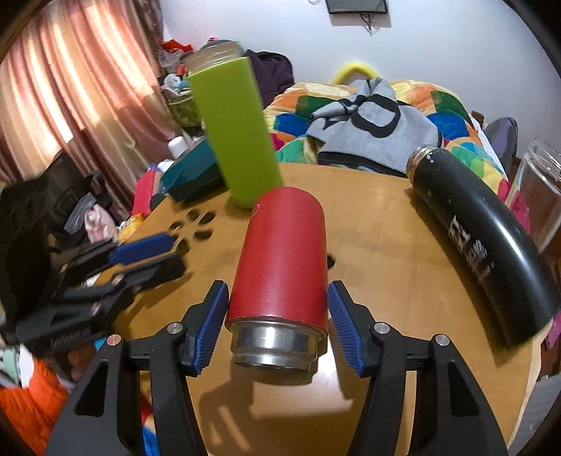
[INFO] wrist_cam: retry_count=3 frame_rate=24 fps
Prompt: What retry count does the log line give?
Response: The log line gives a retry count of 3.

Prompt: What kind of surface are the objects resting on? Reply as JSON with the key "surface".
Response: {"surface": "table"}

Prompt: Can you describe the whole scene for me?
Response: A gripper with black fingers reaches over a light brown table, with a dark red cylindrical object that has a silvery end between its fingertips. A tall green object and a long black cylinder with pale lettering are also on the table. Behind them are a colourful patterned cloth with a grey garment on it, a shiny curtain and a plain pale wall.

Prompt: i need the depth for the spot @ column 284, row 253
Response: Its depth is about 12.1 cm.

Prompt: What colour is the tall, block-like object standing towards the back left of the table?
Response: Bright green

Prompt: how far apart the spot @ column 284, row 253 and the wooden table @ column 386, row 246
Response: It's about 10.8 cm.

